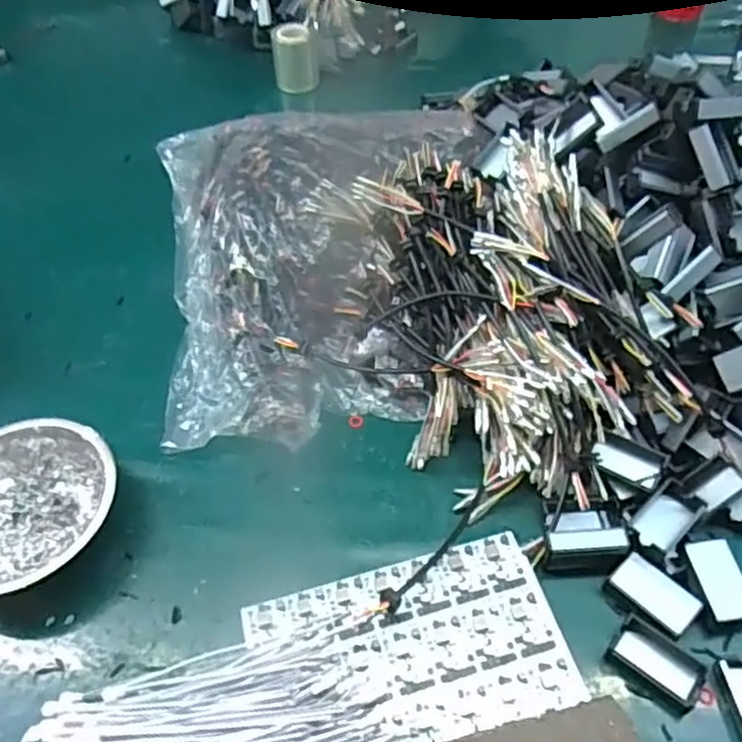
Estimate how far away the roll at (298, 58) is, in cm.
83.9
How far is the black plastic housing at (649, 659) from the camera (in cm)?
41.3
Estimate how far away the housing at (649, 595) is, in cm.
43.2
